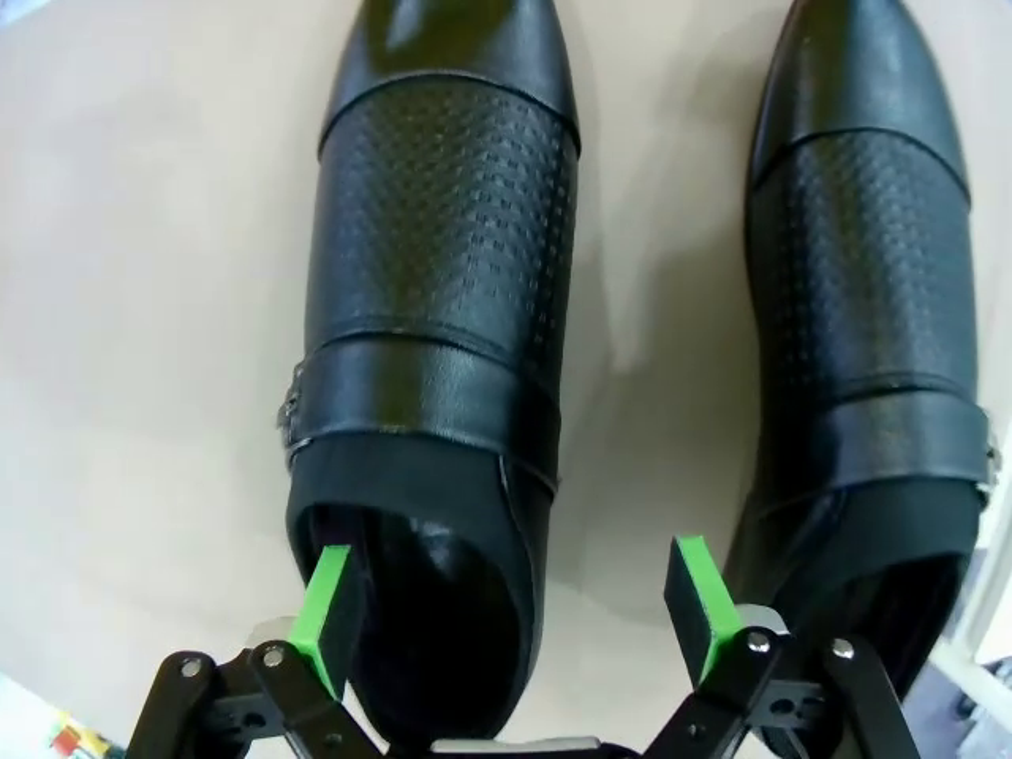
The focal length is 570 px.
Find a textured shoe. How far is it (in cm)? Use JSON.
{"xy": [422, 404], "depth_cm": 12.8}
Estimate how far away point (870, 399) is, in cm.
12.5
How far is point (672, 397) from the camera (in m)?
0.204
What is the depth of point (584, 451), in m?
0.216
